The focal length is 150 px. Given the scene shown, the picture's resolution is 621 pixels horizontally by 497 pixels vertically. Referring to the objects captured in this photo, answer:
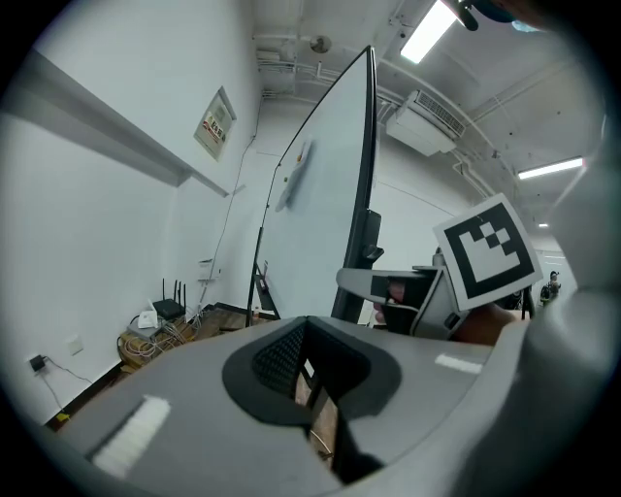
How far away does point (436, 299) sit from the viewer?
82 mm

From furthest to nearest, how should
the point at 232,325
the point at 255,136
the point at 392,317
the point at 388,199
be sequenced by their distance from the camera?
1. the point at 388,199
2. the point at 255,136
3. the point at 232,325
4. the point at 392,317

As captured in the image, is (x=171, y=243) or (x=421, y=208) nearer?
(x=171, y=243)

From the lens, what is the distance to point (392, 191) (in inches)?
75.22

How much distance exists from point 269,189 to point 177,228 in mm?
1116

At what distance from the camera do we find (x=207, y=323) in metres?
1.332

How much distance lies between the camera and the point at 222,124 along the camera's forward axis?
1.026 m

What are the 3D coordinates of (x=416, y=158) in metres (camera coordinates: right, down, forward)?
(1.830, -1.485, 1.920)

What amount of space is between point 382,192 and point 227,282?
2.452 m

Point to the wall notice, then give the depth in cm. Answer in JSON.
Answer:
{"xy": [218, 123], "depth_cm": 96.5}

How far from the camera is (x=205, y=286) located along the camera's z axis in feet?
4.602

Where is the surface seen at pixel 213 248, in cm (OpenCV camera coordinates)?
(-111.3, 1.8, 155.9)

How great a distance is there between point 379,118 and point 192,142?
2.465 metres

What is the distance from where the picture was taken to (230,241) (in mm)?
1699

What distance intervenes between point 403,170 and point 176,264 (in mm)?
3054

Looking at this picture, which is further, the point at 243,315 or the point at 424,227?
the point at 424,227

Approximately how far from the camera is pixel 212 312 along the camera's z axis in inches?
61.76

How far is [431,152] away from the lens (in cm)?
167.3
